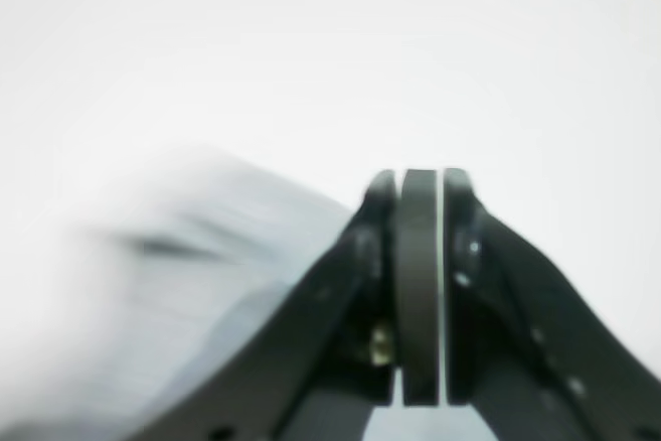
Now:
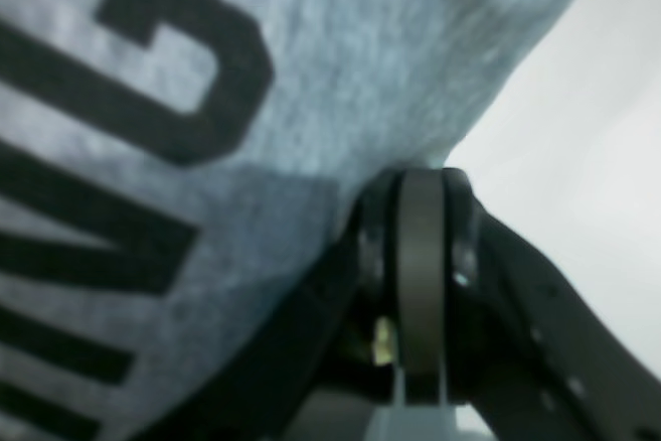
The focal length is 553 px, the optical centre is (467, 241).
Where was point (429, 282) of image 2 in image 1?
moved
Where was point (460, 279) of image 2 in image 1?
on the gripper
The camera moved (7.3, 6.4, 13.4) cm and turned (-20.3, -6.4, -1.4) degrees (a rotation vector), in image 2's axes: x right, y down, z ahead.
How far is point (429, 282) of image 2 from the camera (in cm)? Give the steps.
Match in image 1: it moved, so can't triangulate
Estimated depth ≈ 8.9 cm
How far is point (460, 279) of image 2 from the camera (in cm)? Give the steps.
Match in image 1: it moves with the camera, so can't triangulate
Estimated depth ≈ 8.9 cm
